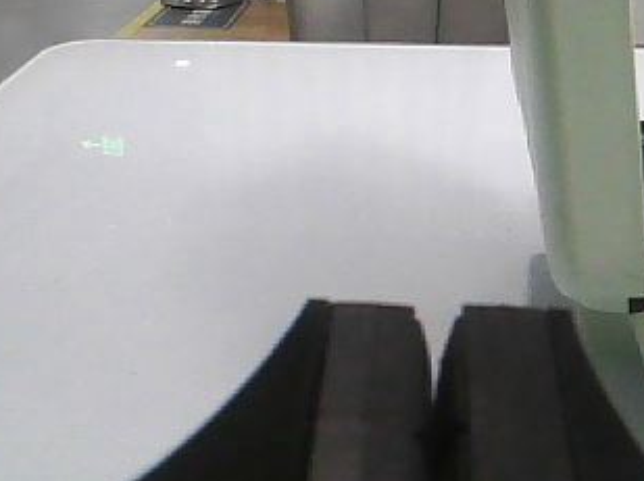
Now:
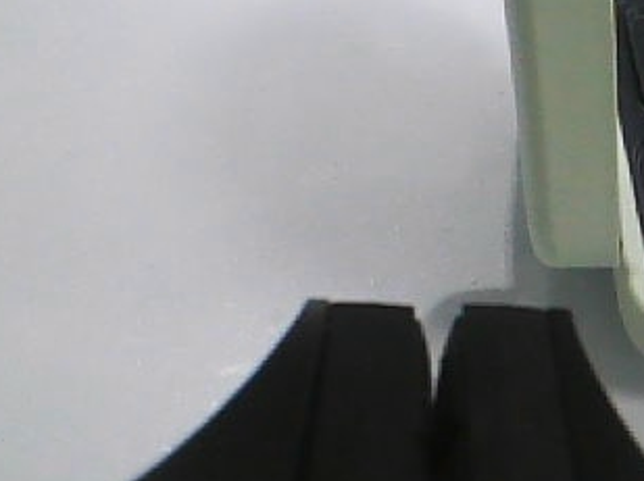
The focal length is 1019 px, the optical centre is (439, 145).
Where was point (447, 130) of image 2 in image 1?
[454, 259]
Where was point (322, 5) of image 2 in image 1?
[325, 164]
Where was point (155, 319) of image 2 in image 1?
[134, 421]
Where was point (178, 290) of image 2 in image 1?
[162, 394]
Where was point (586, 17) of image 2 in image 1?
out of view
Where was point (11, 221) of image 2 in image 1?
out of view
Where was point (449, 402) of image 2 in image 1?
on the gripper
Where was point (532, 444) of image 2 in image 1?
on the gripper
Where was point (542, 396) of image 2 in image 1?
on the gripper
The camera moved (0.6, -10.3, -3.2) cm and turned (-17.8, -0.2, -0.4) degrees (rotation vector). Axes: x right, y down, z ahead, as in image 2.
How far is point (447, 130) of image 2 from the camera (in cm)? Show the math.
Same point in image 1: (454, 259)
Lens distortion: small
With the camera's turn undone = (454, 259) rotated by (17.8, 0.2, 0.4) degrees = (458, -61)
Disparity in y = -61 − 130 = -191 px
Pixels from centre = -61 − 145 = -206 px
Depth = (focal length × move down − pixels from centre × move ahead) / disparity = (1019 × (-10.3) − (-206) × (-3.2)) / (-191) = (-10495.7 − 659.2) / (-191) = -11154.9 / (-191) = 58.4 cm
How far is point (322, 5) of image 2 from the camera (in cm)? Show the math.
Same point in image 1: (325, 164)
Lens distortion: small
With the camera's turn undone = (325, 164) rotated by (17.8, 0.2, 0.4) degrees = (325, -162)
Disparity in y = -162 − 5 = -167 px
Pixels from centre = -162 − 145 = -307 px
Depth = (focal length × move down − pixels from centre × move ahead) / disparity = (1019 × (-10.3) − (-307) × (-3.2)) / (-167) = (-10495.7 − 982.4) / (-167) = -11478.1 / (-167) = 68.7 cm
